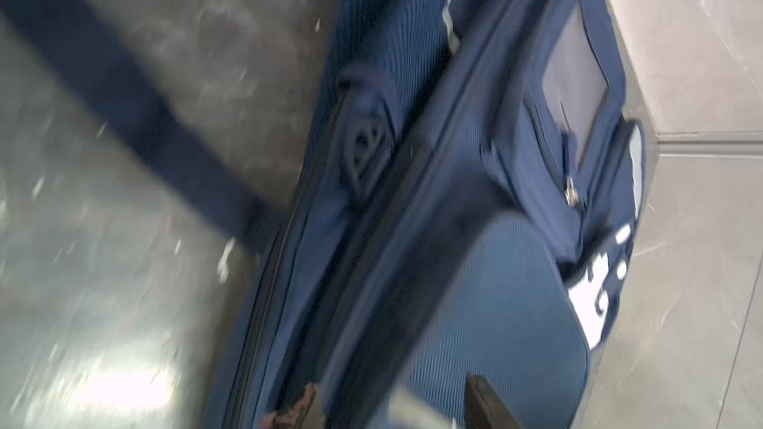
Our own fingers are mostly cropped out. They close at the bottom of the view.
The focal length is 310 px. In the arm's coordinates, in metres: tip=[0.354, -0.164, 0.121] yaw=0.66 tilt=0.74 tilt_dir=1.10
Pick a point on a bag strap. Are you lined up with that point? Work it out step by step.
Bag strap: at (122, 96)
Spot straight below the gripper: (272, 296)
Offset right in the picture ≈ -0.054 m
Offset up in the picture ≈ 0.094 m
Picture right, in the arm's axes = (cos(yaw), sin(yaw)) = (cos(0.66), sin(0.66)) = (0.790, 0.613)
Picture up, in the arm's axes = (-sin(yaw), cos(yaw)) = (-0.613, 0.790)
Move = offset right × picture right + offset up × picture up = -0.054 × (0.790, 0.613) + 0.094 × (-0.613, 0.790) = (-0.100, 0.041) m
New position = tip + move = (0.354, -0.164) + (-0.100, 0.041) = (0.254, -0.123) m
Length of the move = √((-0.100)² + 0.041²) = 0.108 m
Lined up (within 0.02 m)? 0.108 ≥ 0.02, so no
